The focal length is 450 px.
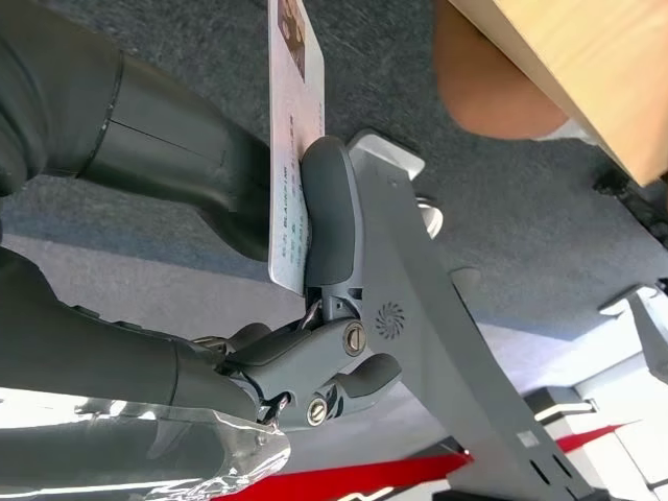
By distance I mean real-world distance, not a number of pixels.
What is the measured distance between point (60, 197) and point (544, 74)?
1.158m

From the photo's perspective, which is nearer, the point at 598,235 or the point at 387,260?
the point at 387,260

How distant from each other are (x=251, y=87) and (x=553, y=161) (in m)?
1.164

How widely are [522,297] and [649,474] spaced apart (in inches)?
128.27

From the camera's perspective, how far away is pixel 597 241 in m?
2.298

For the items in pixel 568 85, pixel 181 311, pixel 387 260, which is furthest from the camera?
pixel 181 311

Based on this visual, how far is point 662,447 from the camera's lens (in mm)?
4368

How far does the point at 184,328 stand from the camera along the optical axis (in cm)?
174.5

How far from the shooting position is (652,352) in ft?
9.602

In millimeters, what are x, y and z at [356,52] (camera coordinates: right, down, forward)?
(52, -471, 1078)

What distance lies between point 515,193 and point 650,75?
1484 millimetres

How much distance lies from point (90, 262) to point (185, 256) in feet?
0.921

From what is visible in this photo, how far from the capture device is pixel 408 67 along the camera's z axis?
1.158m

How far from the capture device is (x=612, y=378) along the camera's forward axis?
4648mm

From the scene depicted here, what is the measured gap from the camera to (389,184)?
4.271ft

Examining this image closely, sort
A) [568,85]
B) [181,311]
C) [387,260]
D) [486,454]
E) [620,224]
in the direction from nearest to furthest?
[568,85] < [486,454] < [387,260] < [181,311] < [620,224]

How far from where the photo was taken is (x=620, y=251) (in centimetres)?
248.2

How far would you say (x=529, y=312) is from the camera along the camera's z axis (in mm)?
2786

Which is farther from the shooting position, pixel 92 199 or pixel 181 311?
pixel 181 311

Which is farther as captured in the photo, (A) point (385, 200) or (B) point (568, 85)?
(A) point (385, 200)

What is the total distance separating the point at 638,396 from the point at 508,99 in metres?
5.083

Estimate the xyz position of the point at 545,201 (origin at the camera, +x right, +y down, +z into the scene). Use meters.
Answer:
(0.851, -0.196, 1.858)

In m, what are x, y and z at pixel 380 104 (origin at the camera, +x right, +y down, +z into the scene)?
(0.123, -0.391, 1.220)
